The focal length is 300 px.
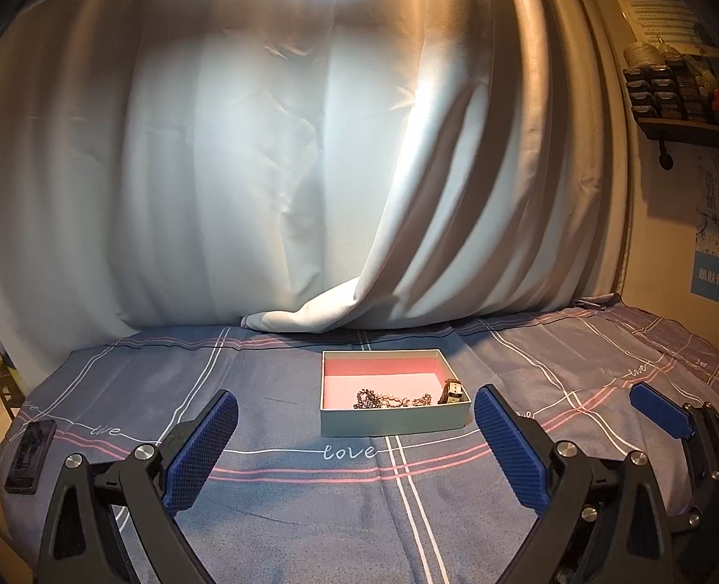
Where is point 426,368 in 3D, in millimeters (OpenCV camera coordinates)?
(118, 132, 498)

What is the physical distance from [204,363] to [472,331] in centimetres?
57.7

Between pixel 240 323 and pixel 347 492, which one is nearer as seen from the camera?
pixel 347 492

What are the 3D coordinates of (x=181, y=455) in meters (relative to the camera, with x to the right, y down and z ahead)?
(-0.052, 0.047, 0.065)

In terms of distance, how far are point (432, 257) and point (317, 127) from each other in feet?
1.007

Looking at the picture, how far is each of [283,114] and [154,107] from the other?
0.786ft

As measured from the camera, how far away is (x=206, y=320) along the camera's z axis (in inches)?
25.08

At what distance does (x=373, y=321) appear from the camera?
61.4 centimetres

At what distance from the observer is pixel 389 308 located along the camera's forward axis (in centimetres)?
57.4

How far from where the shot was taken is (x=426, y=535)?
0.200 meters

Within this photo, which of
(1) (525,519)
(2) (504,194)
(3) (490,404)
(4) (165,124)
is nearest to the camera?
(3) (490,404)

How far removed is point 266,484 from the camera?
258mm

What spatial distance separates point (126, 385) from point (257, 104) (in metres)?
0.552

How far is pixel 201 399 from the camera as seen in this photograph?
1.303 ft

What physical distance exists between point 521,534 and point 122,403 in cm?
57.7

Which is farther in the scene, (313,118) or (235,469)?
(313,118)

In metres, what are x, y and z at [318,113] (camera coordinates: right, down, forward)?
(-0.070, -0.310, 0.446)

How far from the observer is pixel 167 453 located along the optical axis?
6.4 cm

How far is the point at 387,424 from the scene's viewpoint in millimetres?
348

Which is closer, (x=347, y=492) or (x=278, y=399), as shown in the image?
(x=347, y=492)

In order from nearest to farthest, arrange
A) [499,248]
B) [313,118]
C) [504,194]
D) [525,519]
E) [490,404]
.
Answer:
[490,404]
[525,519]
[313,118]
[504,194]
[499,248]

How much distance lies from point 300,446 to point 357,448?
2.79 inches

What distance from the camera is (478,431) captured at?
34.7cm
